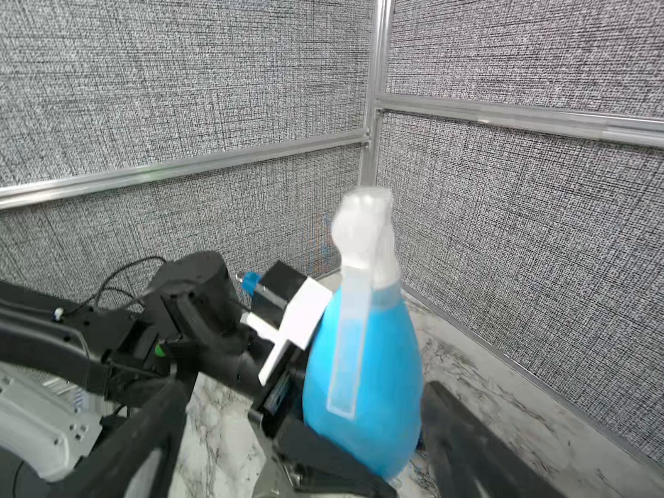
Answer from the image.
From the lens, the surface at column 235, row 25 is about 0.53 m away.
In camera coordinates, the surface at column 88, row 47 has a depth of 0.42 m.
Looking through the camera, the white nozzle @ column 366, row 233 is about 0.14 m away.
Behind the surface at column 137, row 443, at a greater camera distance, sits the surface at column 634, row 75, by 0.36 m.
